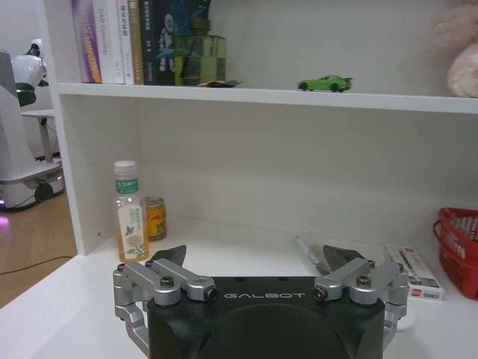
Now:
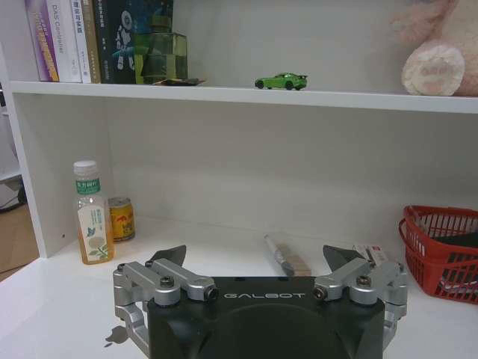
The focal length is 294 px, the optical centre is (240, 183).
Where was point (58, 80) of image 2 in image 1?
[101, 81]
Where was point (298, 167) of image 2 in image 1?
[330, 169]
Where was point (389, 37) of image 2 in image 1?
[428, 39]
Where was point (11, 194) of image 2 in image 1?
[28, 192]
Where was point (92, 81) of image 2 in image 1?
[135, 83]
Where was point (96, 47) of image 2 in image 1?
[141, 49]
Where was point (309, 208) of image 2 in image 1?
[340, 209]
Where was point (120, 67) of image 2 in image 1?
[162, 69]
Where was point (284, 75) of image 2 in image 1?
[328, 78]
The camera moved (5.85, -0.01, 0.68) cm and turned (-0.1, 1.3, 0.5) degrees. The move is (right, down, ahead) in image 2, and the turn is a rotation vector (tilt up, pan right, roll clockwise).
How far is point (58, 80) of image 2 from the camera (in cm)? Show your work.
Same point in image 1: (101, 81)
Lens distortion: small
With the camera's turn undone = (101, 81) rotated by (0.1, -1.3, -0.5) degrees = (92, 81)
Shift in x = 92 − 58 = 34 px
Pixels from centre = 92 − 240 = -148 px
Depth = (focal length × move right − pixels from centre × move ahead) / shift = (294 × 5.85 − (-148) × 0.68) / 34 = (1719.9 − (-100.64)) / 34 = 1820.54 / 34 = 53.5 cm
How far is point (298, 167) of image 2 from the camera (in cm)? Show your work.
Same point in image 1: (330, 169)
Lens distortion: small
With the camera's turn undone = (330, 169) rotated by (0.1, -1.3, -0.5) degrees = (323, 168)
Shift in x = 323 − 298 = 25 px
Pixels from centre = 323 − 240 = 83 px
Depth = (focal length × move right − pixels from centre × move ahead) / shift = (294 × 5.85 − 83 × 0.68) / 25 = (1719.9 − 56.44) / 25 = 1663.46 / 25 = 66.5 cm
